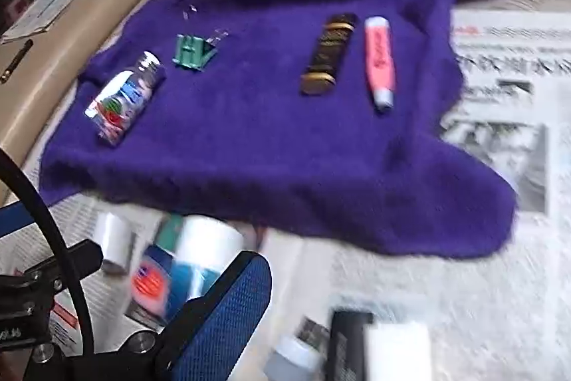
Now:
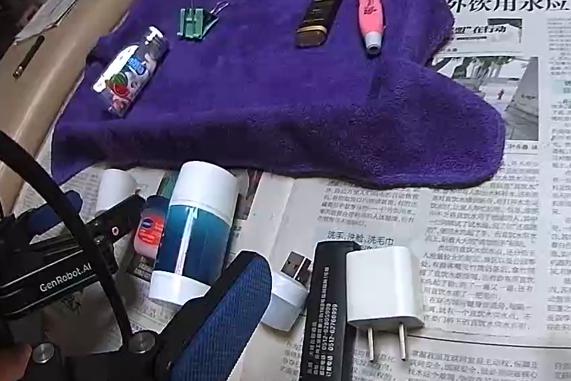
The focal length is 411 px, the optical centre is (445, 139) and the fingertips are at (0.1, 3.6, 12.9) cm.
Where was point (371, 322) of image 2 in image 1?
out of view
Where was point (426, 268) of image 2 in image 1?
[439, 337]
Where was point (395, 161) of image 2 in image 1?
[409, 231]
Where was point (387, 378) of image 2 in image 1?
out of view
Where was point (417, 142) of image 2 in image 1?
[431, 215]
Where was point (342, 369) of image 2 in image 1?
out of view
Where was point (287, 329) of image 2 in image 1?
out of view
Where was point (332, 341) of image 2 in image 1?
out of view
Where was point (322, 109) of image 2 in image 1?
[335, 177]
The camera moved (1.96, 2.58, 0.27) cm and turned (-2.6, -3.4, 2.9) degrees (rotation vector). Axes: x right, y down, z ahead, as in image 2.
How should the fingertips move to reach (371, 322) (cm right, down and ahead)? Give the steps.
In image 1: out of view, so can't triangulate
Estimated depth: about 14.2 cm
Right of the camera: about -2.8 cm
Down from the camera: about 6.8 cm
Offset = (right, down, depth) - fingertips = (-2.8, 6.8, 14.2) - (0.1, 3.6, 12.9) = (-2.9, 3.2, 1.3) cm
Would closing now pinch that exact spot? no
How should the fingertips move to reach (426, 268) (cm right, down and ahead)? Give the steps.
In image 1: (439, 337)
Lens distortion: noticeable, but triangulation still works here
With the camera's turn undone = (439, 337) rotated by (2.6, 3.4, -2.9) degrees = (473, 314)
Shift in x = 473 - 426 = 47 px
Pixels from centre = 473 - 445 = 28 px
Depth = (focal length * move right - pixels from centre * move ahead) / shift = (411 * 1.96 - 28 * 0.27) / 47 = (805.56 - 7.56) / 47 = 798 / 47 = 17.0 cm
Right of the camera: about -0.8 cm
Down from the camera: about 5.5 cm
Offset = (right, down, depth) - fingertips = (-0.8, 5.5, 17.0) - (0.1, 3.6, 12.9) = (-0.9, 1.9, 4.1) cm
Would closing now pinch that exact spot? no
